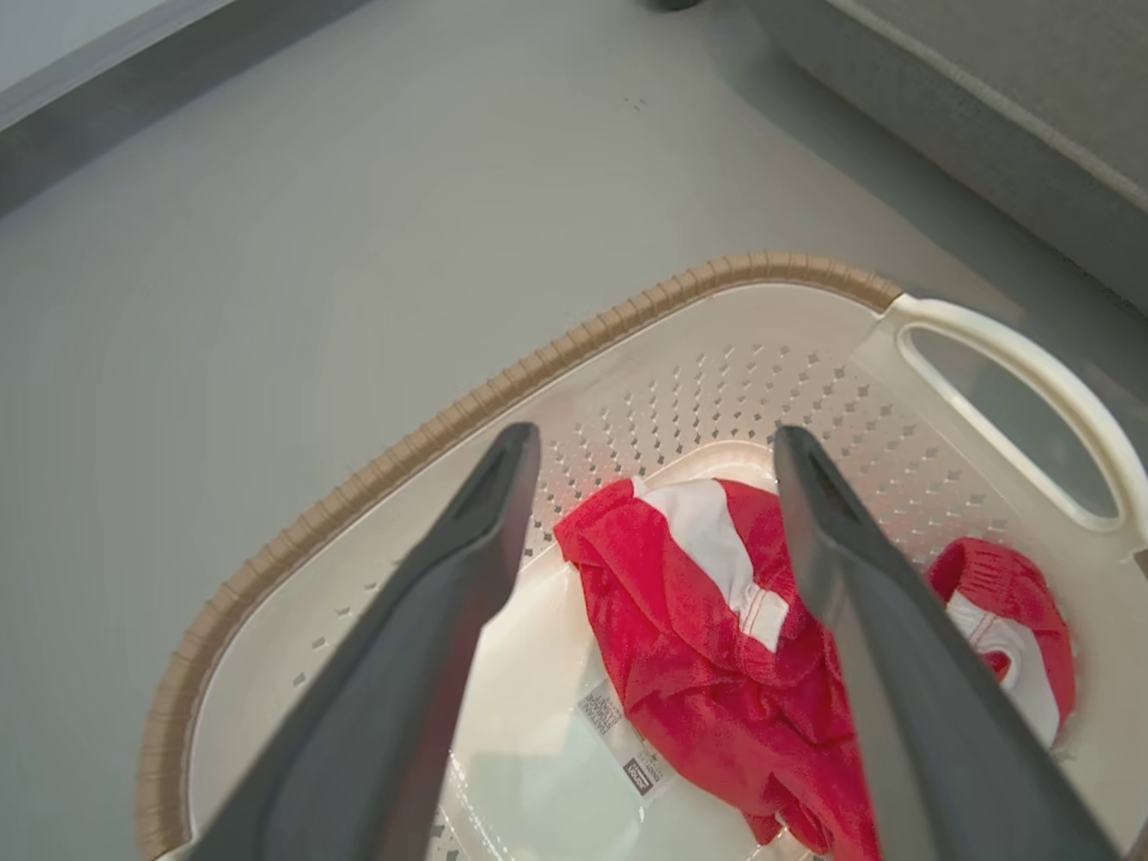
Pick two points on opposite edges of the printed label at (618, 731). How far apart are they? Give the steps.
Physical size ≈ 5.9 cm
Edge pixels: (590, 691), (662, 792)
Size in the image = sqrt((662 - 590)^2 + (792 - 691)^2) = 124 px
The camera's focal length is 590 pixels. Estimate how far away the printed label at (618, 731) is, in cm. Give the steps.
Distance from the camera = focal length * physical size / size in the image = 590 * 5.9 / 124 = 28.1 cm
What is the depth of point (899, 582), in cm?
7.4
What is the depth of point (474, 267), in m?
0.403
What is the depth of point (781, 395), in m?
0.288
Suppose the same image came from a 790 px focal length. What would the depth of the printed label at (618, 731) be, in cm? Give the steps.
Distance from the camera = focal length * physical size / size in the image = 790 * 5.9 / 124 = 37.6 cm
